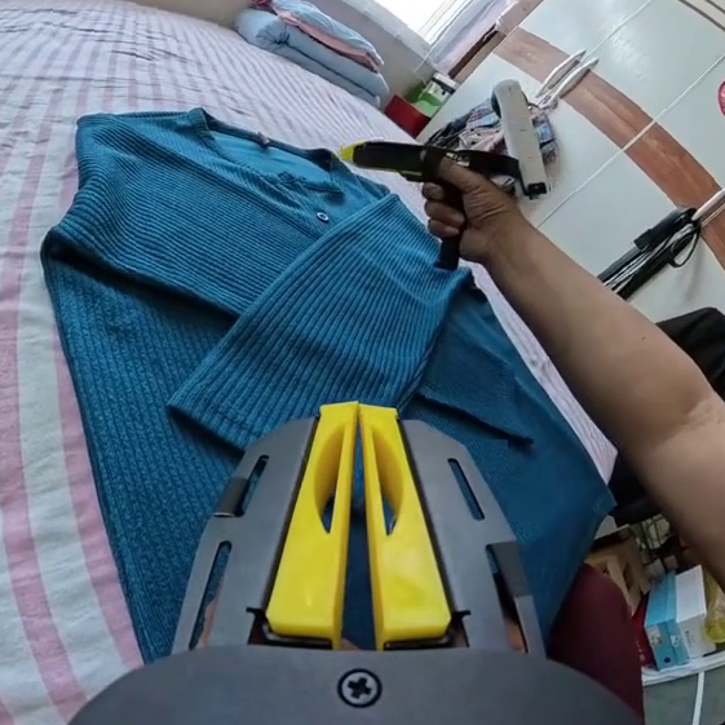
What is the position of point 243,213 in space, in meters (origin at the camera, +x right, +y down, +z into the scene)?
(-0.140, -0.182, 0.409)

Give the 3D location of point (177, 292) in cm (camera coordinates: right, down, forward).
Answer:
(-15.3, -6.2, 27.9)

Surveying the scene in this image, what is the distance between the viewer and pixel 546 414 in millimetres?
592

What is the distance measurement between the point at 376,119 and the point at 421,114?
156.6 cm

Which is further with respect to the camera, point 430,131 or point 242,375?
point 430,131

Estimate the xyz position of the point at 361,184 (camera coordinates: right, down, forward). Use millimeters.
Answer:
(0, -389, 749)

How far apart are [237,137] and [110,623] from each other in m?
0.701

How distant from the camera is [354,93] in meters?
1.753

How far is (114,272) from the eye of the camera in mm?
253

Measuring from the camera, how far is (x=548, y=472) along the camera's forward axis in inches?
19.07

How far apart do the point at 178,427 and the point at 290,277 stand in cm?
20.1

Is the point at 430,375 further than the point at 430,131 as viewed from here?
No

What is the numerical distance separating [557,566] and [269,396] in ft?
1.316

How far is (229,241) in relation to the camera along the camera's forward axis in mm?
364

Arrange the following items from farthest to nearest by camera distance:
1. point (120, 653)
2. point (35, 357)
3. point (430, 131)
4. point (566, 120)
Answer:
point (430, 131) → point (566, 120) → point (35, 357) → point (120, 653)

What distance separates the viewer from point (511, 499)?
15.39 inches

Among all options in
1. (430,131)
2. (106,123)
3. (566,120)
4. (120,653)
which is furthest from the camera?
(430,131)

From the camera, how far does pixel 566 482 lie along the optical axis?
50.0cm

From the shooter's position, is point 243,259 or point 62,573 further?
point 243,259

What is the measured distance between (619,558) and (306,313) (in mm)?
2703

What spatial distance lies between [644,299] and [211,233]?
2328 millimetres

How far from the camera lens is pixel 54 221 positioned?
26.1cm

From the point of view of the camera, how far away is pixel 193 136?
1.550 ft
